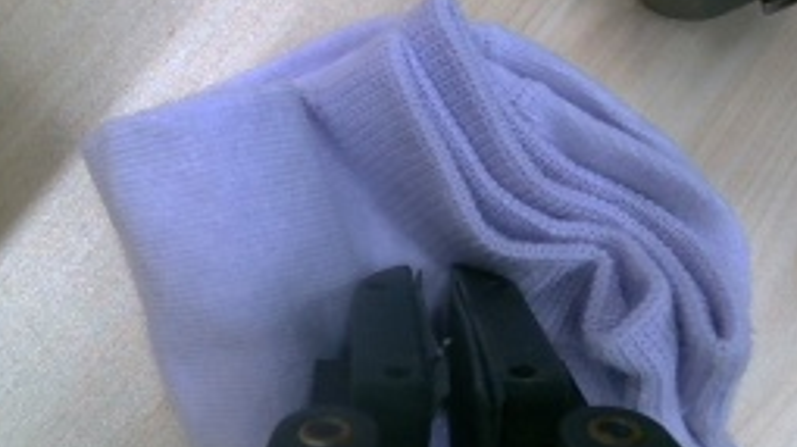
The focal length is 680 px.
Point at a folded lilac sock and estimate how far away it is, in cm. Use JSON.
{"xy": [486, 173], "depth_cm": 8.8}
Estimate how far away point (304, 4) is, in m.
0.115
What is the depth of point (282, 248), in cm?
8.1
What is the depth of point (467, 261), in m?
0.093
